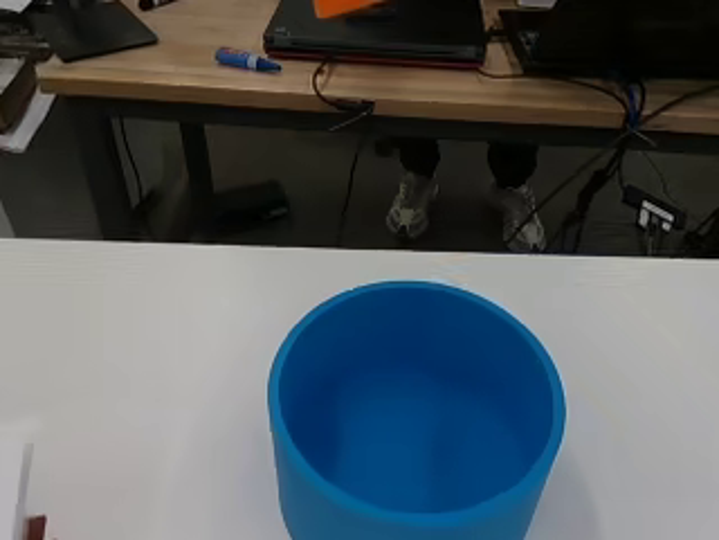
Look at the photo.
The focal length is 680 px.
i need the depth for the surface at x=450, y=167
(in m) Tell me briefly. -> 2.33 m, roughly.
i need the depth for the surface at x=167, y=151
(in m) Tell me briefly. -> 2.24 m, roughly.
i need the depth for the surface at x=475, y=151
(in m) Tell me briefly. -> 2.39 m, roughly.
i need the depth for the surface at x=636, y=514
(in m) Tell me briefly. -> 0.44 m, roughly.
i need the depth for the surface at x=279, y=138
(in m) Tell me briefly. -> 2.43 m, roughly.
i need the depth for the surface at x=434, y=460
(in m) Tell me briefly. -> 0.46 m, roughly.
